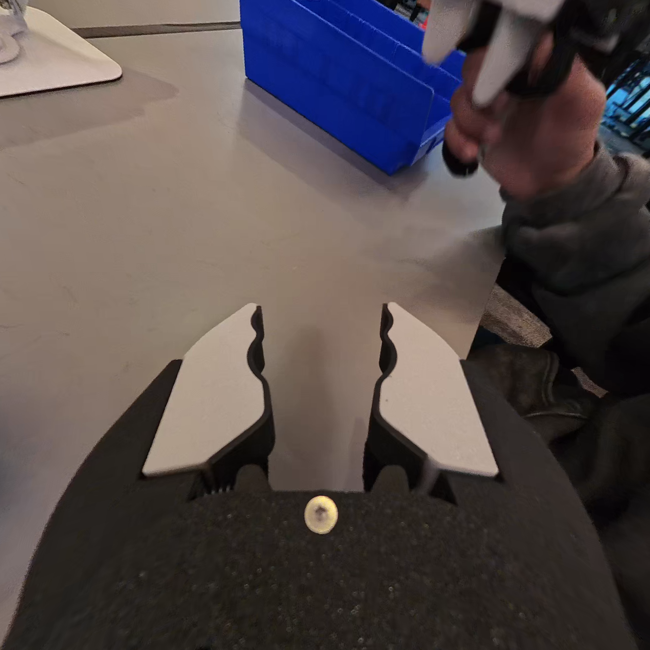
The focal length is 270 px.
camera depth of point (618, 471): 216 mm.
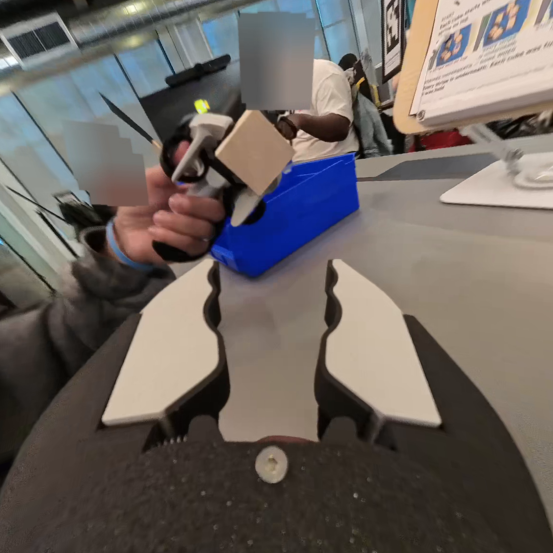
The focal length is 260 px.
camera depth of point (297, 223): 465 mm.
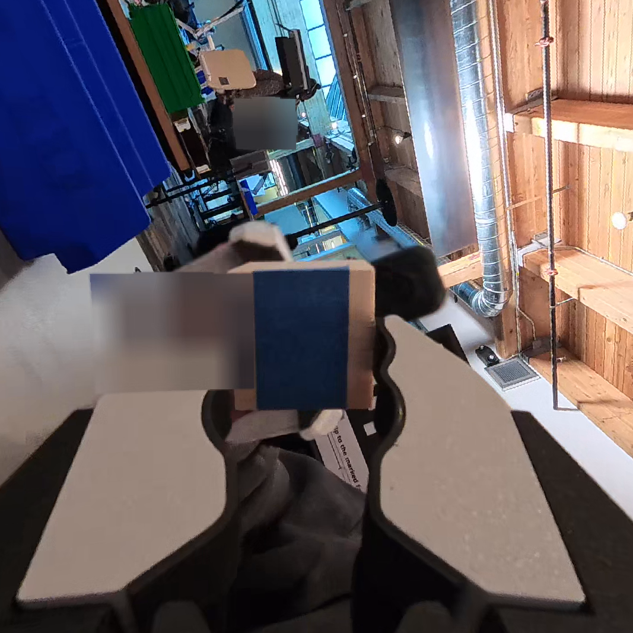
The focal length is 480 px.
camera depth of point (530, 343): 5009 mm.
